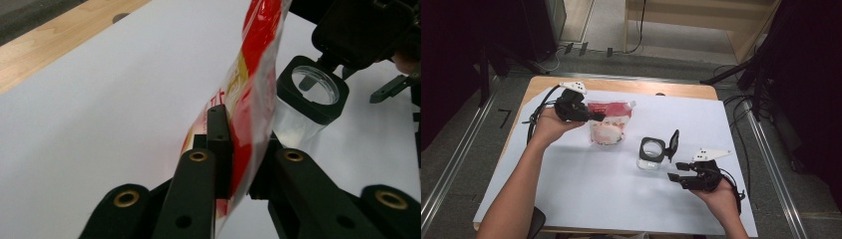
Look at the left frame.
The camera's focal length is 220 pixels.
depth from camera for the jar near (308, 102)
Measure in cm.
21.4 centimeters
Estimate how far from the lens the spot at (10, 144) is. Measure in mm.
209 millimeters
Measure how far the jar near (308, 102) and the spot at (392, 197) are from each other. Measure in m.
0.168 meters
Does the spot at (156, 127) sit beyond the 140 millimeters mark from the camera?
Yes
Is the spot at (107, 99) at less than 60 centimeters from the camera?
Yes
